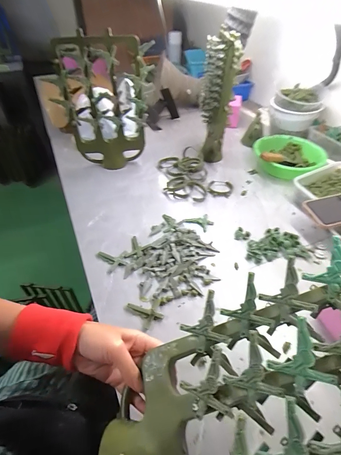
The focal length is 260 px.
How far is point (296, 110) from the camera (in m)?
0.842
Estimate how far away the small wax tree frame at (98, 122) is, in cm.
73.3
